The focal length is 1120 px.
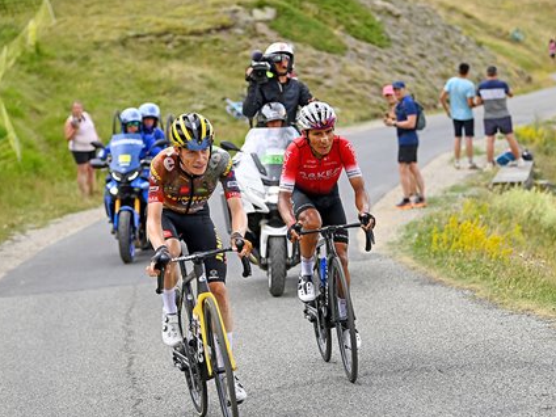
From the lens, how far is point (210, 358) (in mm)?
7134

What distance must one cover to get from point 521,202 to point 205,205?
30.6ft

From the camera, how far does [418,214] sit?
16225 mm

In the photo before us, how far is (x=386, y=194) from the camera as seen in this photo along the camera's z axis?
18.8 m

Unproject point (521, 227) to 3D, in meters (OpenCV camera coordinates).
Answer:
(3.39, 0.27, 15.54)

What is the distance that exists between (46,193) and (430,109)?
18.0m

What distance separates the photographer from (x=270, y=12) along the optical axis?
127 ft

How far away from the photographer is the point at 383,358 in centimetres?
880

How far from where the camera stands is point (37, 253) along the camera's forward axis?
1644 centimetres

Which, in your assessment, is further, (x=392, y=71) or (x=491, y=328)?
(x=392, y=71)

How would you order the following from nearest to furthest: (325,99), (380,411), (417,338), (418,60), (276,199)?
(380,411) → (417,338) → (276,199) → (325,99) → (418,60)

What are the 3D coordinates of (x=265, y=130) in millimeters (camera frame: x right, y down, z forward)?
(-139, -870, 12427)

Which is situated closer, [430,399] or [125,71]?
[430,399]

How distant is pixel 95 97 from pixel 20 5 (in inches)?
436

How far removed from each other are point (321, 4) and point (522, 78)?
33.0 feet

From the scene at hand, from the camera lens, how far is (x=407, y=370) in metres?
8.36

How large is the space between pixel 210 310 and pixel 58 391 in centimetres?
234

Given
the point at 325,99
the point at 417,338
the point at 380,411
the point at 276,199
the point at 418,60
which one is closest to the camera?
the point at 380,411

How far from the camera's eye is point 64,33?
1476 inches

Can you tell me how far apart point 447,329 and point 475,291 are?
1.61 meters

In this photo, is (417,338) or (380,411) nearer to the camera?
(380,411)

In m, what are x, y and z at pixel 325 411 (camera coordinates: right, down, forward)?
(0.32, 1.36, 7.48)

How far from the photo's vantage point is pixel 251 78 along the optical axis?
1265cm
